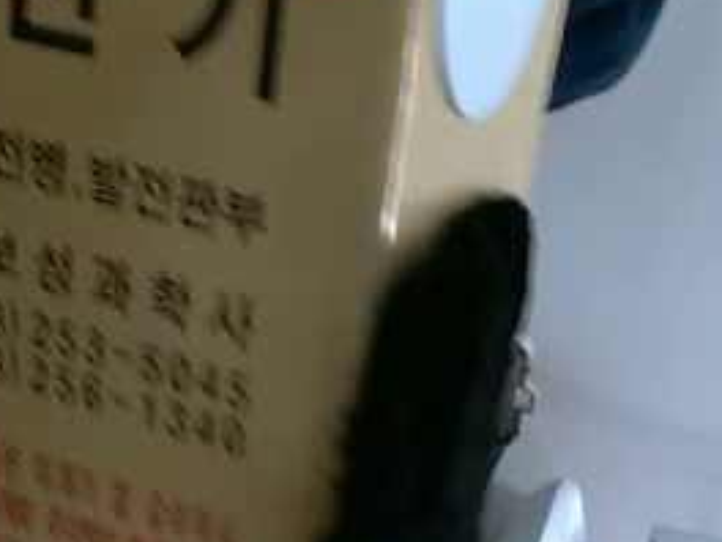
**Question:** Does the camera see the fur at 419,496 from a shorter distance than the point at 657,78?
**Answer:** yes

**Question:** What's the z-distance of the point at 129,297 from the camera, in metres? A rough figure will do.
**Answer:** 0.16 m

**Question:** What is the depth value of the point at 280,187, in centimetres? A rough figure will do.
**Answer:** 15 cm

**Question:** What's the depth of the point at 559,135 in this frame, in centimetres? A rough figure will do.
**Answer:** 167 cm

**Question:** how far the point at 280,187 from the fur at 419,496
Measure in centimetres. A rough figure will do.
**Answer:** 5 cm

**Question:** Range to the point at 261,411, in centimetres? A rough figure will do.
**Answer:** 16 cm

